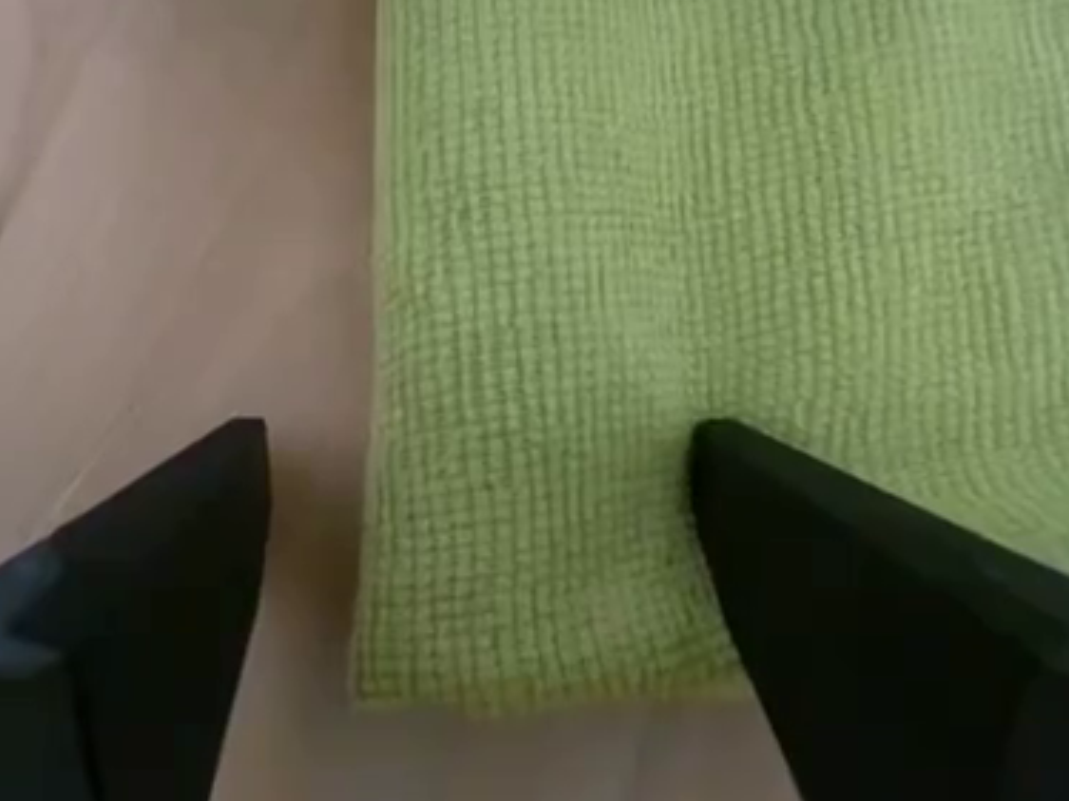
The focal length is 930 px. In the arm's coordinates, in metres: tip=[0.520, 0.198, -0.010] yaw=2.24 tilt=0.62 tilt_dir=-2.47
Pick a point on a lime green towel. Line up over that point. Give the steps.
Lime green towel: pixel (848, 155)
Where the gripper would land: (491, 486)
Error right in the image ≈ 0.044 m
Error up in the image ≈ 0.039 m
Image right, in the arm's axes = (cos(yaw), sin(yaw)) = (cos(2.24), sin(2.24)) = (-0.620, 0.784)
Image up, in the arm's axes = (-sin(yaw), cos(yaw)) = (-0.784, -0.620)
Move = error right × image right + error up × image up = 0.044 × (-0.620, 0.784) + 0.039 × (-0.784, -0.620) = (-0.058, 0.010) m
New position = tip + move = (0.520, 0.198) + (-0.058, 0.010) = (0.462, 0.208) m
Length of the move = √((-0.058)² + 0.010²) = 0.059 m
Lined up to begin with (within 0.02 m)? 0.059 ≥ 0.02, so no
